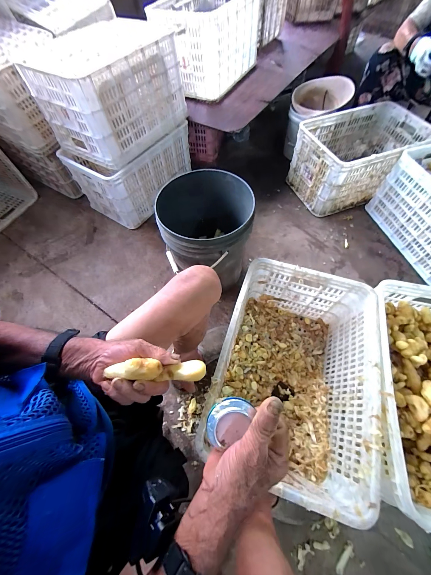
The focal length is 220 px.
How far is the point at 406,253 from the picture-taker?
39.05 inches

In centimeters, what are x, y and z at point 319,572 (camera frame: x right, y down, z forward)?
(26.5, 72.8, 56.4)

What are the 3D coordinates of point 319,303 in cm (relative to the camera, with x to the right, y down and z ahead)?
(35.8, 5.5, 75.9)

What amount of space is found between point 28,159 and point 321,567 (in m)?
1.991

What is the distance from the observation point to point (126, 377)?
11.77 inches

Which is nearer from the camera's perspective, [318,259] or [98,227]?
[318,259]

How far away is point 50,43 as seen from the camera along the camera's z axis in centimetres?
84.0

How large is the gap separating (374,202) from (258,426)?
4.190 feet

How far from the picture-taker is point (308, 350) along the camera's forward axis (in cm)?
80.2

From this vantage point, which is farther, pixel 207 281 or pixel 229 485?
pixel 207 281

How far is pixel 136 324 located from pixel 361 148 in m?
1.601

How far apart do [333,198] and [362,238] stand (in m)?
0.235

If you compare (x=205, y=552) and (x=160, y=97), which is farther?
(x=160, y=97)

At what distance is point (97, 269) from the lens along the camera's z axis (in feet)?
3.390

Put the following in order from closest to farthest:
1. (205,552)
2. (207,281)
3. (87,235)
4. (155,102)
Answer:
(205,552), (207,281), (155,102), (87,235)

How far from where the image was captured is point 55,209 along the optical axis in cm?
124.7

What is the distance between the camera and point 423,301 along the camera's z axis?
676 millimetres

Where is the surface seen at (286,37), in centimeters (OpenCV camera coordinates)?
(49.3, -173.8, 153.5)

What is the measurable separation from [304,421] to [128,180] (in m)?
1.121

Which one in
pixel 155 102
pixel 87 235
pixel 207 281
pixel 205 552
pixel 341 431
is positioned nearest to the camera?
pixel 205 552

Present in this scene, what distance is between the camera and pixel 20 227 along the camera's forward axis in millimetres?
1224

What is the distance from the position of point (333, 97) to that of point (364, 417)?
5.027 ft

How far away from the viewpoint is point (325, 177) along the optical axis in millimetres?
999
